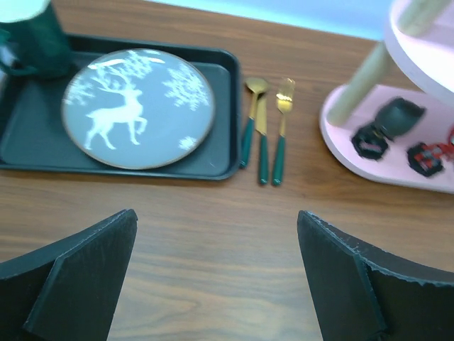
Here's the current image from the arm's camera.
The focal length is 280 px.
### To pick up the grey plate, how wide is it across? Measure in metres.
0.212 m

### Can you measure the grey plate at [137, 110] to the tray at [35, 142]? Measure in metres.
0.146 m

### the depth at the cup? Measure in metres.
0.345 m

